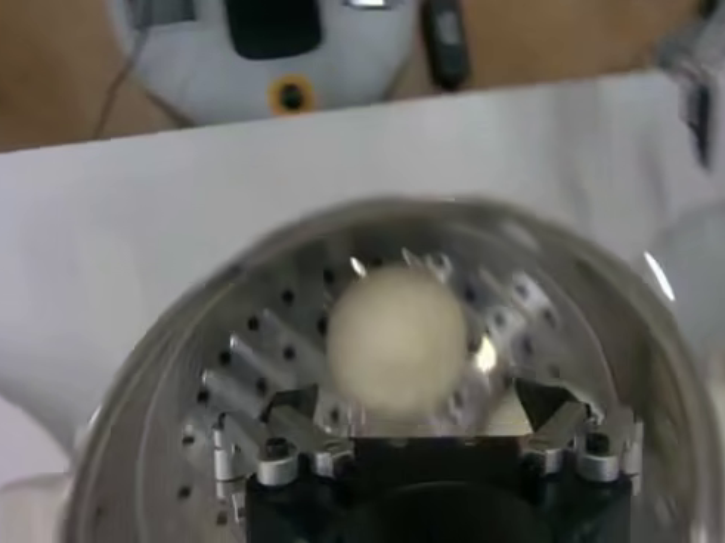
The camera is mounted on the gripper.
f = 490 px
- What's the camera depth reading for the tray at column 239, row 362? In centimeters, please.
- roughly 26.2 centimeters
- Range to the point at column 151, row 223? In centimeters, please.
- roughly 39.8 centimeters
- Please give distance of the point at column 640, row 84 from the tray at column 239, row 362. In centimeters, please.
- roughly 45.6 centimeters
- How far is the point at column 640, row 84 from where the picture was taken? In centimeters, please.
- roughly 46.1 centimeters
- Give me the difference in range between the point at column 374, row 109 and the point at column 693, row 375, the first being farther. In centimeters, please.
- roughly 20.4 centimeters
